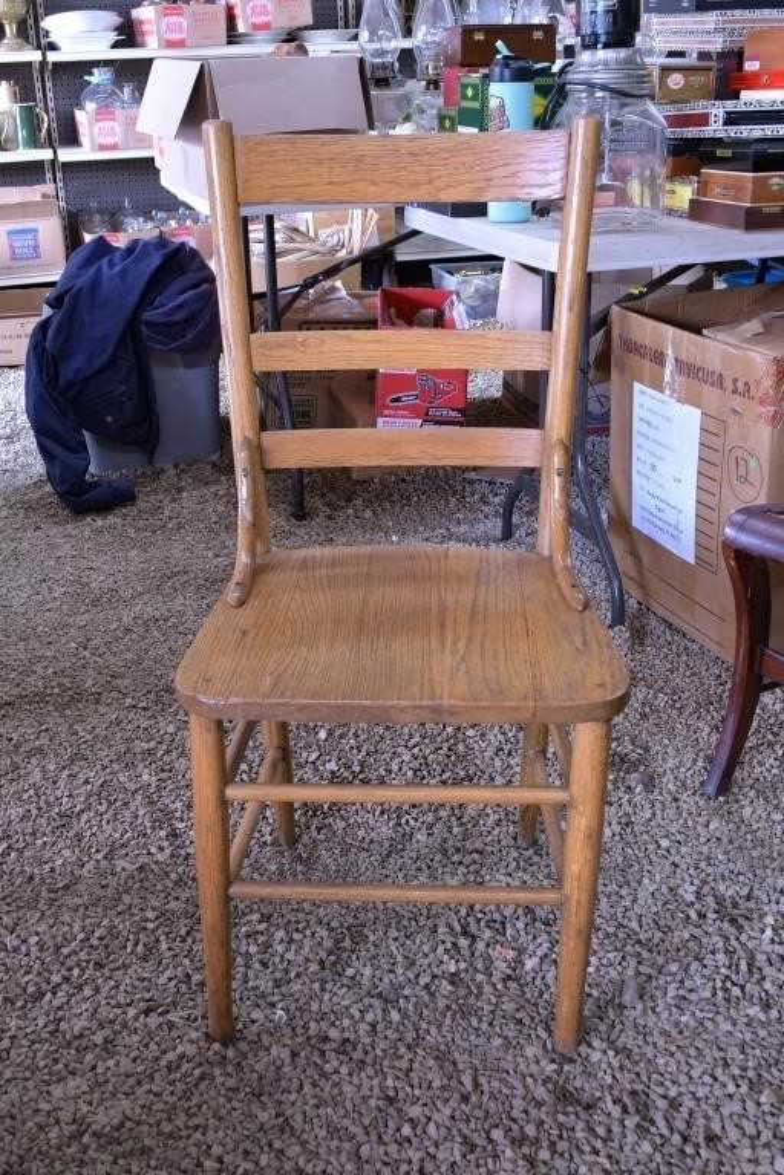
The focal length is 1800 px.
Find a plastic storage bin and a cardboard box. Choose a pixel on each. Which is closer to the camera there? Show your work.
Plastic storage bin: at (173, 415), depth ~ 420.9 cm
Cardboard box: at (244, 104), depth ~ 356.2 cm
Compare the depths: 356.2 < 420.9
Answer: cardboard box
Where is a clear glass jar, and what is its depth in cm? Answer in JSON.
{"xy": [620, 135], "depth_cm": 329.7}
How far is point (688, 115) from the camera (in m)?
3.354
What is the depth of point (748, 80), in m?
3.373
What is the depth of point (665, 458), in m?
3.222
